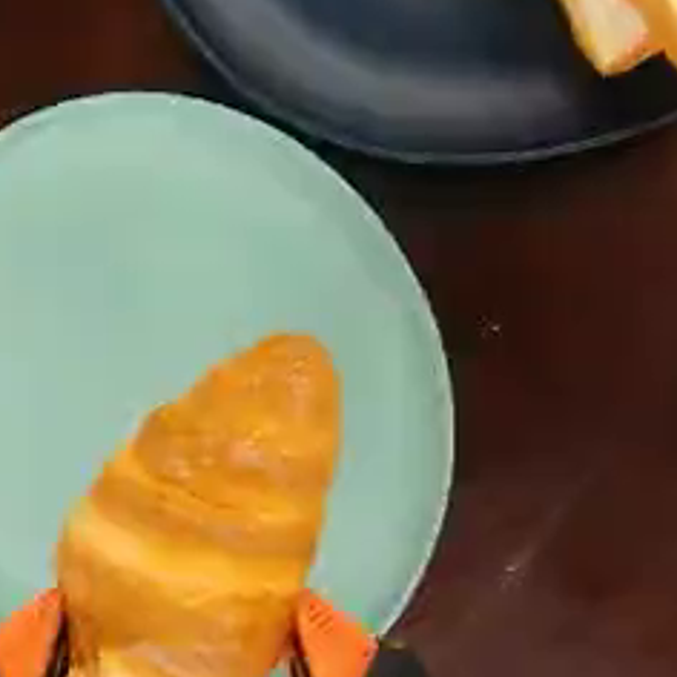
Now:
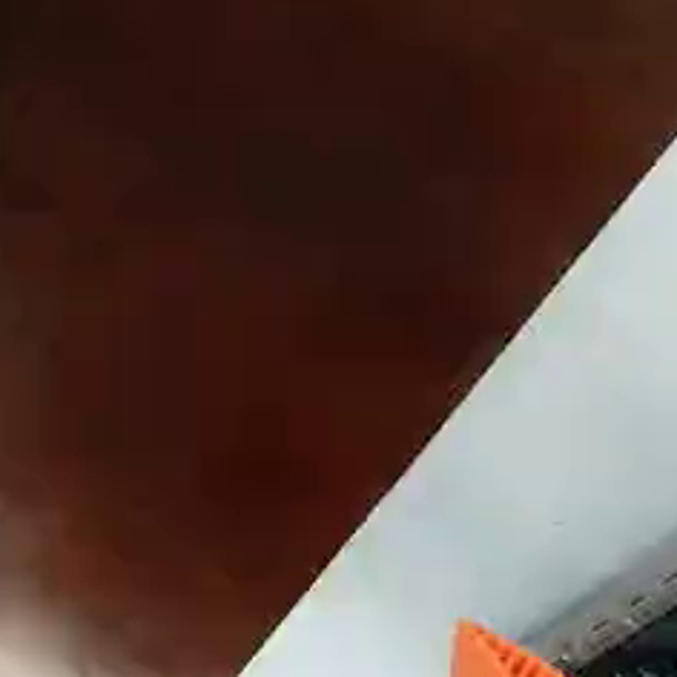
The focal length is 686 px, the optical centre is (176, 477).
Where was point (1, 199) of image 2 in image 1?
[561, 589]
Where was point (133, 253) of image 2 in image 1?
out of view
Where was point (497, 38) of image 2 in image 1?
out of view
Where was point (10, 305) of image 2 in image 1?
out of view
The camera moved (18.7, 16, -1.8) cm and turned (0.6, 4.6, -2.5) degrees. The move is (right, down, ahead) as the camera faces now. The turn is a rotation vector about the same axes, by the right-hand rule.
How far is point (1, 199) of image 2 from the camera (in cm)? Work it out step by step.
Match in image 1: (561, 589)
Lens distortion: small
With the camera's turn undone = (561, 589) rotated by (-0.6, -4.6, 2.5) degrees = (487, 607)
Disparity in x = 487 - 1 = 486 px
Pixels from centre = 487 - 176 = 311 px
Depth = (focal length × move right - pixels from centre × move ahead) / disparity = (686 × 18.7 - 311 × (-1.8)) / 486 = (12828.2 - (-559.8)) / 486 = 13388 / 486 = 27.5 cm
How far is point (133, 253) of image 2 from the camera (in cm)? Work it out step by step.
Match in image 1: out of view, so can't triangulate
Depth ≈ 26.3 cm
